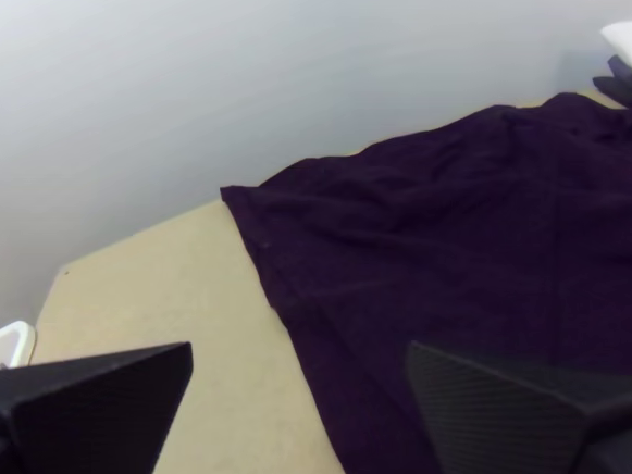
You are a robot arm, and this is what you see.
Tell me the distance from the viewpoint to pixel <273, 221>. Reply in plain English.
About 38.6cm.
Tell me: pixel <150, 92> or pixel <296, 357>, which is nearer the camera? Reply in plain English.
Pixel <296, 357> is closest.
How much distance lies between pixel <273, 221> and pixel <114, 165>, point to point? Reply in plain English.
Best guess: 34.7cm.
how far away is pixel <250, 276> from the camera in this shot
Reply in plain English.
Its depth is about 33.8cm.
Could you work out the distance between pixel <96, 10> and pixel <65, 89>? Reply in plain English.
About 13.6cm, straight-line.
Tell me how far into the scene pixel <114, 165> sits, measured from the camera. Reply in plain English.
I'd say 55.1cm.
